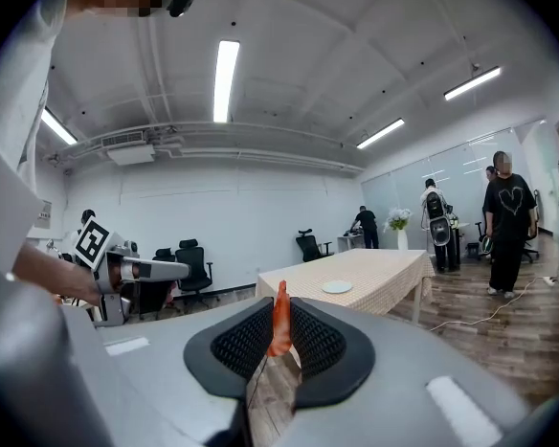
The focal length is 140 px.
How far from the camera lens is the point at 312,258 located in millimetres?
3091

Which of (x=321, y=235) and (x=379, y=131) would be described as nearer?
(x=379, y=131)

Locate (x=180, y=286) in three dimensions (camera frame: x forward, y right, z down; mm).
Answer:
(1892, -1532, 977)

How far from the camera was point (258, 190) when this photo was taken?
10.440 feet

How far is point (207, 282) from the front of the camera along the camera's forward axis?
2091 mm

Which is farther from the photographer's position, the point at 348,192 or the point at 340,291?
the point at 348,192

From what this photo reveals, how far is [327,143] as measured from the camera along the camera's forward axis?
3.454 meters

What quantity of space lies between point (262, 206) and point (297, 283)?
2504 mm

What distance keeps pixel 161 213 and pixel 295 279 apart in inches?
112.47

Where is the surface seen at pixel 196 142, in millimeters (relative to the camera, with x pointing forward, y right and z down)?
(2577, -1751, -1709)

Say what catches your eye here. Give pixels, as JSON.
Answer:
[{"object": "single shrimp", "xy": [279, 313]}]

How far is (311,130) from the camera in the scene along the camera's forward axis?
350.2cm

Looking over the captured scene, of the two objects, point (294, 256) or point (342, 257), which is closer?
point (342, 257)

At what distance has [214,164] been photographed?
9.484 ft

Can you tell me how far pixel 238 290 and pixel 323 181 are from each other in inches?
138.31

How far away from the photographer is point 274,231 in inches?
125.66

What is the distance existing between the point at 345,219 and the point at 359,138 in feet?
8.172

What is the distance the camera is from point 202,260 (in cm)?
238.2
